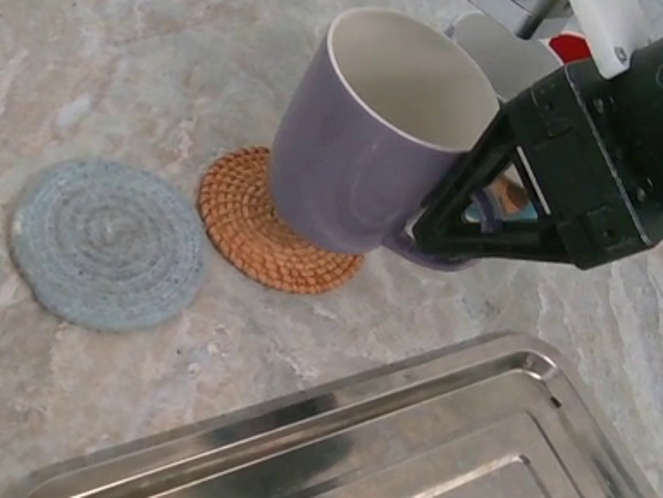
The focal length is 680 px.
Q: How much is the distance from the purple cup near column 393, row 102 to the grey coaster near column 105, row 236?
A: Somewhere around 0.166 meters.
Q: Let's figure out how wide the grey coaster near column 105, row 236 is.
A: About 0.101 meters across.
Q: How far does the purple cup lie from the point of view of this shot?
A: Looks like 0.351 meters.
